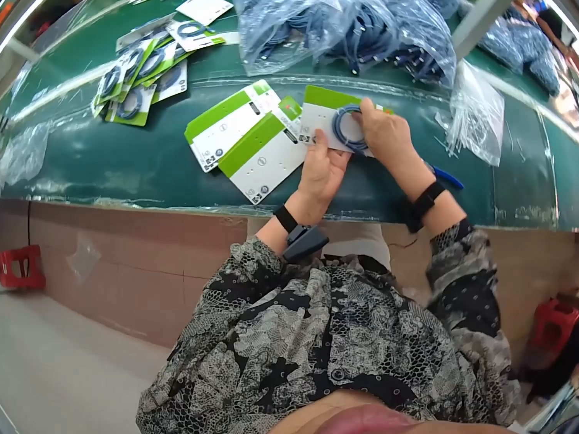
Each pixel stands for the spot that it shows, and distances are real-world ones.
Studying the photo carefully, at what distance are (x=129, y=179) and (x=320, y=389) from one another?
0.526 metres

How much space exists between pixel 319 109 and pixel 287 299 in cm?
29.9

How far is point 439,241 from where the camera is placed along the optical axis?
0.317 meters

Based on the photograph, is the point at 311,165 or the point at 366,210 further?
the point at 366,210

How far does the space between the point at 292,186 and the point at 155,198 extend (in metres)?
0.283

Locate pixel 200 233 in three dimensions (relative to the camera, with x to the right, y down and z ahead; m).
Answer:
(-0.445, 0.082, 1.132)

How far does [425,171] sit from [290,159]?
0.767 ft

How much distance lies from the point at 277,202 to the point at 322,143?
0.435 feet

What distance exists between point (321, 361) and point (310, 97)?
36.7 cm

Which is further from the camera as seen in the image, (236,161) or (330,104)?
(236,161)

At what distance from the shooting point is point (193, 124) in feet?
1.371

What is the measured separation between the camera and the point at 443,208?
307 millimetres

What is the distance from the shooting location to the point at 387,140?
0.337m

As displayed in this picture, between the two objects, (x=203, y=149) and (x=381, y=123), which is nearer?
(x=381, y=123)

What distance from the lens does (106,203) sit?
437mm

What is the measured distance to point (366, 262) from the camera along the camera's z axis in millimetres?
507

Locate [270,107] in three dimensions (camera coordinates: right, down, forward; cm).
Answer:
(-3.4, -20.1, 40.4)

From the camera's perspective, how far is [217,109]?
41.5 centimetres

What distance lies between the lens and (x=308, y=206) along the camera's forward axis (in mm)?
377

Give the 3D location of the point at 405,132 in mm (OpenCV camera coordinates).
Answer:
(188, -135, 333)

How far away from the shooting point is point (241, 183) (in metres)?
0.415
